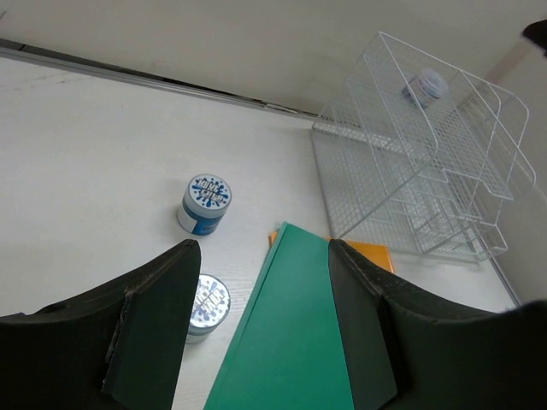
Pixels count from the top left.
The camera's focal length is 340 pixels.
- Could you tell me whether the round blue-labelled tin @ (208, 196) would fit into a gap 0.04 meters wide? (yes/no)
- No
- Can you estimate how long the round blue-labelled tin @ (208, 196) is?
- Approx. 0.089 meters
